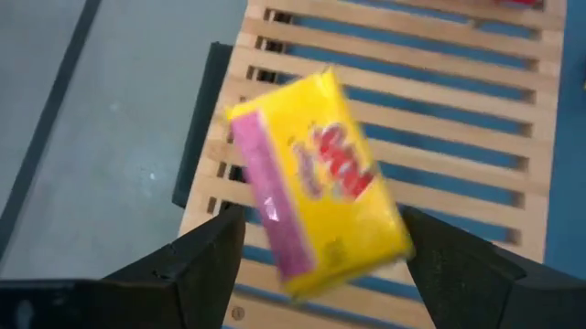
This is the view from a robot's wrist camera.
What's the range from the camera to the box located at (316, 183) in cm? Roughly is fine. Digits only. 9
What horizontal-and-vertical displacement aligns the gripper with the box in cm? Roughly is fine. Digits only. Use signs: + is right and up. (0, 2)
